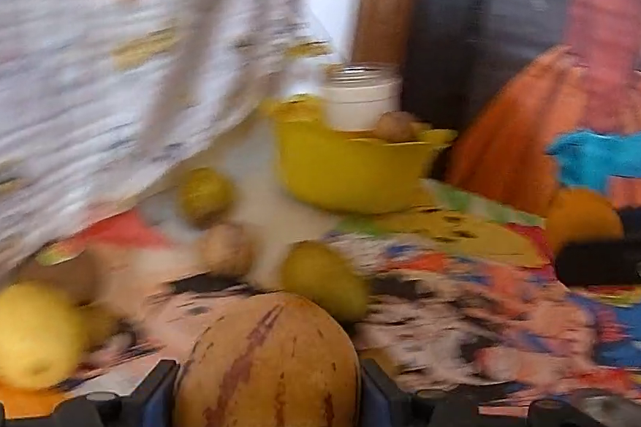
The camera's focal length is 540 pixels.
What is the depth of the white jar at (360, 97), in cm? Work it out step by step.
Real span ≈ 8.3 cm
Edge pixels: (323, 99), (399, 96)
Span in the image = √((399 - 323)² + (99 - 96)²) = 76 px
Depth = focal length · real span / span in the image = 540 · 8.3 / 76 = 59.0 cm
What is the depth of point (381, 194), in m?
0.567
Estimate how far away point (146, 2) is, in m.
0.321
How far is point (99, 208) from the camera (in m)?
0.376
